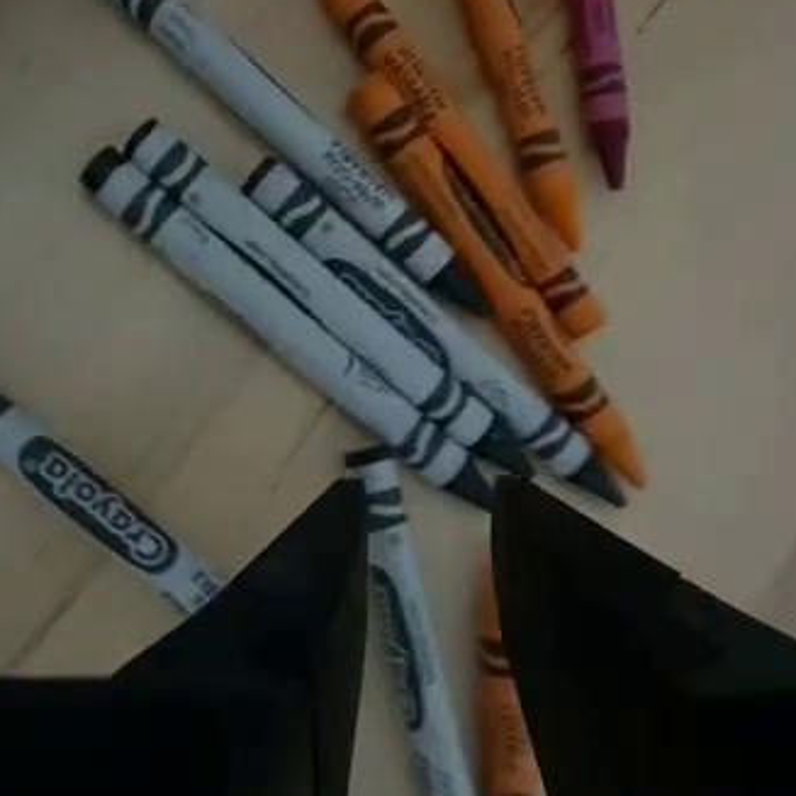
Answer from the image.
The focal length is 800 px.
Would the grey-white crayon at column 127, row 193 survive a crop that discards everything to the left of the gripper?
no
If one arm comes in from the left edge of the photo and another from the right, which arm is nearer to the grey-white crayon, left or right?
left
